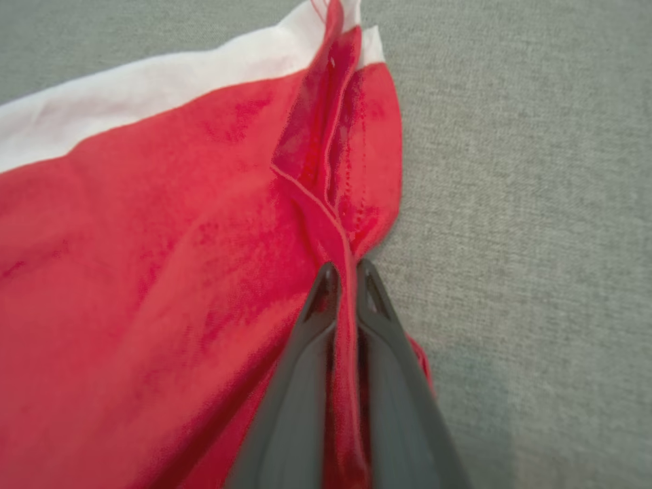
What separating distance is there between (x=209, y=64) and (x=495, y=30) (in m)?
0.117

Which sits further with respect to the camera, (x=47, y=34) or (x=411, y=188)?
(x=47, y=34)

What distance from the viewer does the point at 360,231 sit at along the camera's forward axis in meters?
0.099

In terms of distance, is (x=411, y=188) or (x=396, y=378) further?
(x=411, y=188)

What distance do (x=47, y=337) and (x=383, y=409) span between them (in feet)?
0.337

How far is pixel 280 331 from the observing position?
0.090m

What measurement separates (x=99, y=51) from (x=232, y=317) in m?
0.158

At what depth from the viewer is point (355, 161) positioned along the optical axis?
10.7 centimetres

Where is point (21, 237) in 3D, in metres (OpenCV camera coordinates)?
(-0.104, -0.002, 0.114)

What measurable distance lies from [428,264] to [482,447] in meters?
0.049

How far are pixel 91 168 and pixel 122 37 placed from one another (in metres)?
0.090

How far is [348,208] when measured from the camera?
101 mm

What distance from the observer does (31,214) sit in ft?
0.384

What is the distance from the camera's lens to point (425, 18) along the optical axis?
14.3 cm

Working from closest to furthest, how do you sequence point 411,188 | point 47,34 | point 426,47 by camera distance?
point 411,188
point 426,47
point 47,34

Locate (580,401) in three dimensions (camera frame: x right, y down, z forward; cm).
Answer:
(6.5, 4.0, 8.2)

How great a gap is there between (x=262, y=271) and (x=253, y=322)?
1.4 centimetres

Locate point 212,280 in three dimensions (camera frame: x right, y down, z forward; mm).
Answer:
(-32, 10, 96)

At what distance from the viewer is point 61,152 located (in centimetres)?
12.5

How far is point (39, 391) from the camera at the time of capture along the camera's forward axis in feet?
0.313

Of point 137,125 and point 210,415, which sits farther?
point 137,125

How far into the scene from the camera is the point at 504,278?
0.095m

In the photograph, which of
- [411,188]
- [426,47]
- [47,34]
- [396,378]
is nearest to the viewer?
[396,378]
